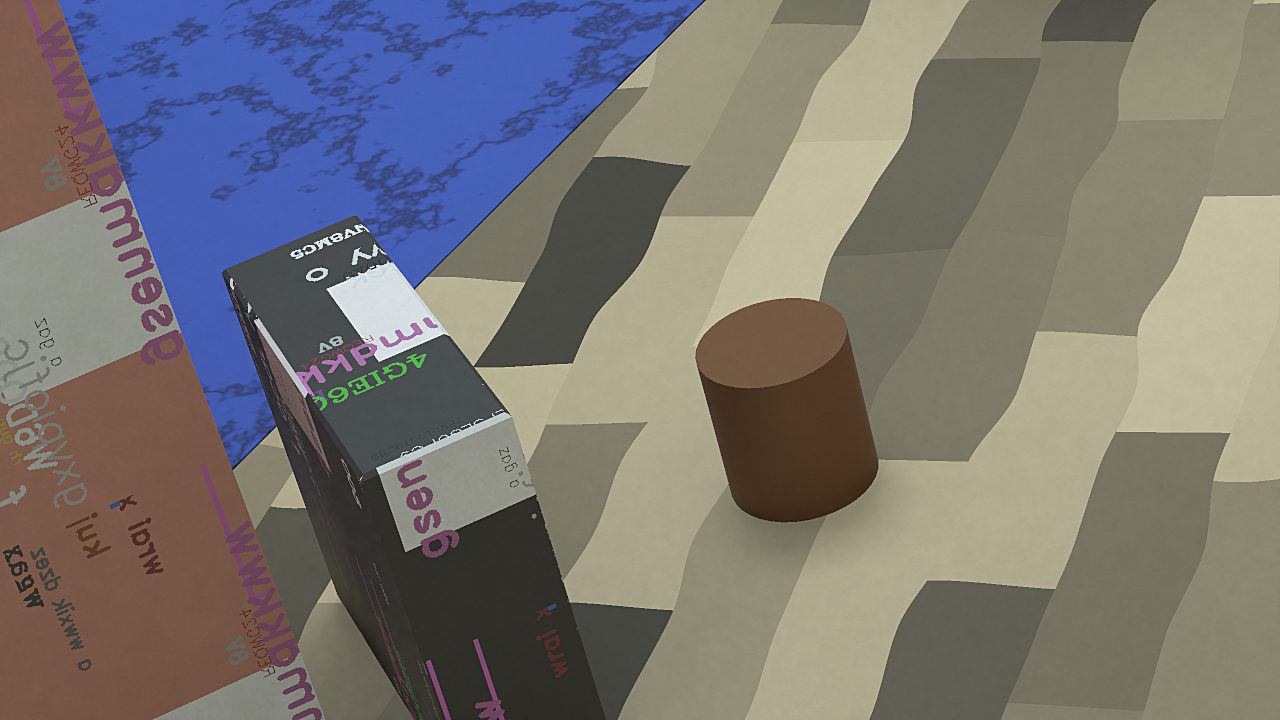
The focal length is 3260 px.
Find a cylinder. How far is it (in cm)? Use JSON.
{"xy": [787, 409], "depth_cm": 57.0}
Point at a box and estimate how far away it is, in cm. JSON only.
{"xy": [412, 484], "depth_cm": 49.9}
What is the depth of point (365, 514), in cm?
50.6
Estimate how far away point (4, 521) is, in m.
0.494
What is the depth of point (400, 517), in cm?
50.1
